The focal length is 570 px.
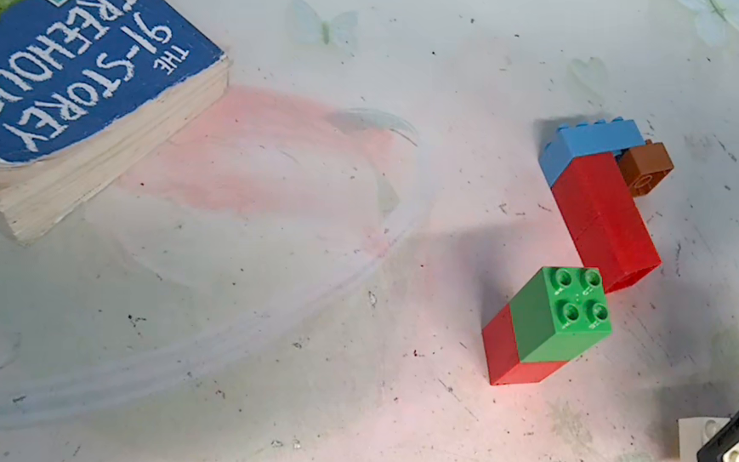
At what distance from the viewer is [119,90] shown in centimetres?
31.0

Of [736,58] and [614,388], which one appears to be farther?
[736,58]

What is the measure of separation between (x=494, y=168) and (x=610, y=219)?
0.267 ft

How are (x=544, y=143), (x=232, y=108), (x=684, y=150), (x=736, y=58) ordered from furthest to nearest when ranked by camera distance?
(x=736, y=58), (x=684, y=150), (x=544, y=143), (x=232, y=108)

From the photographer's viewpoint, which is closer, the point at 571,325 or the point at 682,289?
the point at 571,325

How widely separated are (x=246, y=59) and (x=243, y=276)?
0.411ft

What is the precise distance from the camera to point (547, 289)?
0.836 feet

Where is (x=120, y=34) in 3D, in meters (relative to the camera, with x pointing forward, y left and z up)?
(0.329, 0.112, 0.081)

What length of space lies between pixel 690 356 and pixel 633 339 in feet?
0.146

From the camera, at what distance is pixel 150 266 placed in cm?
30.5

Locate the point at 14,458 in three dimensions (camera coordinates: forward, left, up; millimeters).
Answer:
(256, 141, -89)

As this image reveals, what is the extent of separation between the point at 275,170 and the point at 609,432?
9.24 inches

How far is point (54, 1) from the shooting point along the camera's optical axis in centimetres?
32.9

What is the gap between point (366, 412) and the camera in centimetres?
28.8

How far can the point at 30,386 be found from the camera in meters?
0.271

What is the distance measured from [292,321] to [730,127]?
38.8 cm

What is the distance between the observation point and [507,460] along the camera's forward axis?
287 mm

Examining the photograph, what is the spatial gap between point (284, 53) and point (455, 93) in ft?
0.345

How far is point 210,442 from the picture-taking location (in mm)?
270

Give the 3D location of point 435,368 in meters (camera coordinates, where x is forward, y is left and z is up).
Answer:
(0.306, -0.036, -0.071)

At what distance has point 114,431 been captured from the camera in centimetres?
26.6

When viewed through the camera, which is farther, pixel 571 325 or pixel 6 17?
pixel 6 17

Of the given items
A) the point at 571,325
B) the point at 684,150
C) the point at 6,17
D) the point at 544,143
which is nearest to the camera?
the point at 571,325
